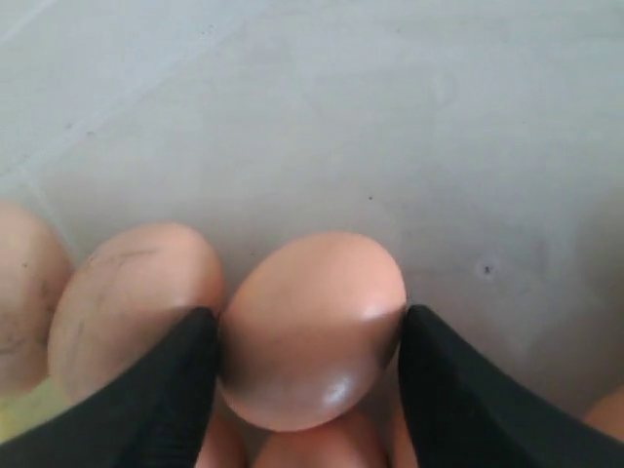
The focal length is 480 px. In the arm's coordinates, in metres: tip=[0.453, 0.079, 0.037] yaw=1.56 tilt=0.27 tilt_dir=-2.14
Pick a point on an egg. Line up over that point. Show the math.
Egg: pixel (313, 332)
Going straight down, the gripper lands at: (308, 341)
Offset right in the image: about 0.004 m
Offset up in the image: about 0.009 m
Image right, in the arm's axes = (cos(yaw), sin(yaw)) = (cos(1.56), sin(1.56)) = (0.011, 1.000)
Image up, in the arm's axes = (-sin(yaw), cos(yaw)) = (-1.000, 0.011)
Move = offset right * image right + offset up * image up = 0.004 * (0.011, 1.000) + 0.009 * (-1.000, 0.011) = (-0.009, 0.004) m
Goal = tip + move = (0.453, 0.079) + (-0.009, 0.004) = (0.444, 0.083) m
Length of the move = sqrt((-0.009)^2 + 0.004^2) = 0.010 m
Lined up already (within 0.02 m)? 0.010 < 0.02, so yes
